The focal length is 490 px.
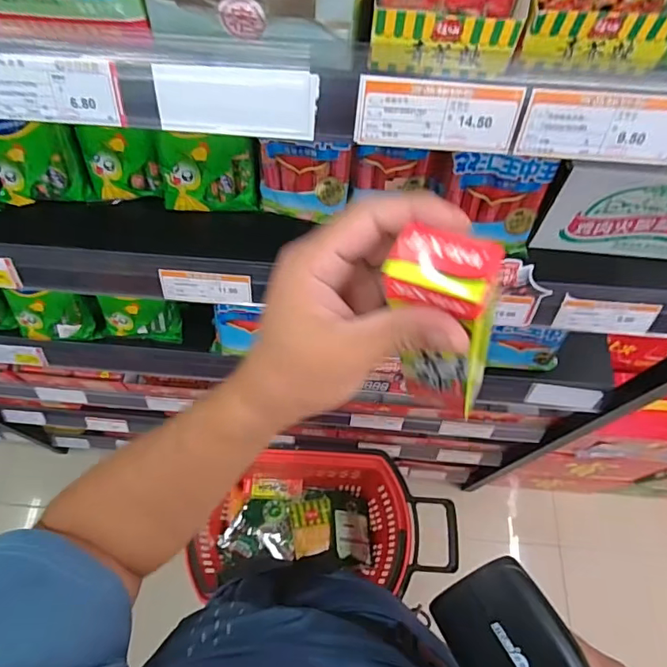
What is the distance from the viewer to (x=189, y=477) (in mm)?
293

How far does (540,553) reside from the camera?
1.328 metres

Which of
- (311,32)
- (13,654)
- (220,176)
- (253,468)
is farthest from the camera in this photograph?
(253,468)

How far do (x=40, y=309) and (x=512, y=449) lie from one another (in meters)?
0.963

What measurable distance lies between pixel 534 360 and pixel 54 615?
2.058 feet

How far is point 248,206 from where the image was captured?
52.6 centimetres

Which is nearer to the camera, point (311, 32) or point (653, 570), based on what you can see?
point (311, 32)

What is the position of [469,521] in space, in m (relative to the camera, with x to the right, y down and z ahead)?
(0.392, 0.547, 1.428)

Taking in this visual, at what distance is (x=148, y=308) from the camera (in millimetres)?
678

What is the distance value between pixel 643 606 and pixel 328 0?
5.371 ft

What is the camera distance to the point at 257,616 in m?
0.383

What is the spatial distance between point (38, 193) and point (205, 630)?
1.533ft

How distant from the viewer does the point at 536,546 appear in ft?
4.392

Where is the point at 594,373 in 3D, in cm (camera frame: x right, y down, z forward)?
(38.4, 6.0, 73.8)

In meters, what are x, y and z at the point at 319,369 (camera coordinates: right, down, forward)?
(-0.007, 0.017, 0.233)

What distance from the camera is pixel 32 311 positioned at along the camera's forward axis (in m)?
0.673

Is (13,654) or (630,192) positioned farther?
(630,192)

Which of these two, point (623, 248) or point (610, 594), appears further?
point (610, 594)

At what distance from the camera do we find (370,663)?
1.128 feet

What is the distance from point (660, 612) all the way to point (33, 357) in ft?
5.274

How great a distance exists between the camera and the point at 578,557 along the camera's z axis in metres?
1.273

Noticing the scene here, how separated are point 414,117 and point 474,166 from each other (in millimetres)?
172

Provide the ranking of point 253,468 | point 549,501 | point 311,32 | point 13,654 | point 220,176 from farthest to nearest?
point 549,501 > point 253,468 > point 220,176 > point 311,32 > point 13,654
